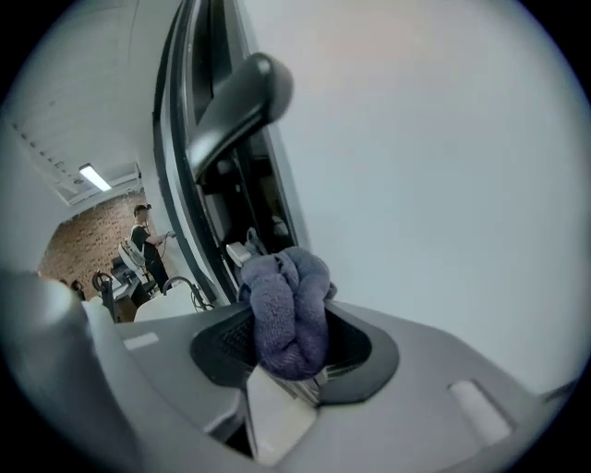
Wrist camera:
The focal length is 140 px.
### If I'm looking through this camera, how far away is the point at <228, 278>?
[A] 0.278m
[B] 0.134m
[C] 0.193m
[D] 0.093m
C

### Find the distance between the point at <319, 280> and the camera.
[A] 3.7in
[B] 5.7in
A

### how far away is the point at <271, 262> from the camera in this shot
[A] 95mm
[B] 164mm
A

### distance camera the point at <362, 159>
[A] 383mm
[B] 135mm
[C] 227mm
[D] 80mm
D

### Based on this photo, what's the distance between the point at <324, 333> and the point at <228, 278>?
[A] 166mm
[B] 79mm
A

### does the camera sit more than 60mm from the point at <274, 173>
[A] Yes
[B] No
A

